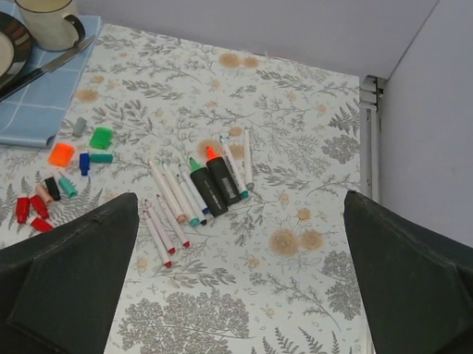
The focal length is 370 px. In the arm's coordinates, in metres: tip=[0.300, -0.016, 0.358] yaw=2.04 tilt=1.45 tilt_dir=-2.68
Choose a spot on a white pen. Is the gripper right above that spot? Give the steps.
White pen: at (165, 189)
Going straight down, the gripper lands at: (207, 325)
Offset right in the image ~ -0.071 m
Offset up in the image ~ 0.175 m
Image right, in the arm's axes = (cos(yaw), sin(yaw)) = (cos(2.04), sin(2.04)) = (-0.452, 0.892)
Image up, in the arm's axes = (-sin(yaw), cos(yaw)) = (-0.892, -0.452)
Move = offset right * image right + offset up * image up = -0.071 * (-0.452, 0.892) + 0.175 * (-0.892, -0.452) = (-0.124, -0.142) m
New position = tip + move = (0.300, -0.016) + (-0.124, -0.142) = (0.176, -0.158) m
Length of the move = sqrt((-0.124)**2 + (-0.142)**2) = 0.189 m
Lined up (within 0.02 m)? 0.189 >= 0.02, so no
